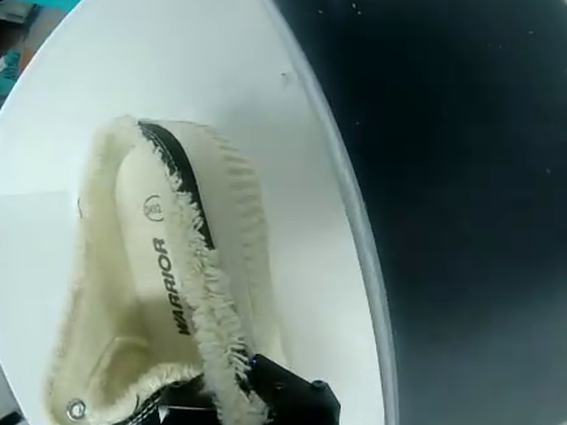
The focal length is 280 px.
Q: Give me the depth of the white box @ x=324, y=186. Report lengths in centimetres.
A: around 18.5 cm
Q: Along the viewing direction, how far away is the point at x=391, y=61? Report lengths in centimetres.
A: around 17.2 cm
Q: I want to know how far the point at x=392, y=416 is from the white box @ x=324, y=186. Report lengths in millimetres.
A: around 190 mm
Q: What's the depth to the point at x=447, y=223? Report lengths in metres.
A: around 0.164 m
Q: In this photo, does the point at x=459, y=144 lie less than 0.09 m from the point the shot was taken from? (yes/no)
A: no
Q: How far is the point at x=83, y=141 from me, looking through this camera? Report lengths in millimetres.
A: around 249 mm
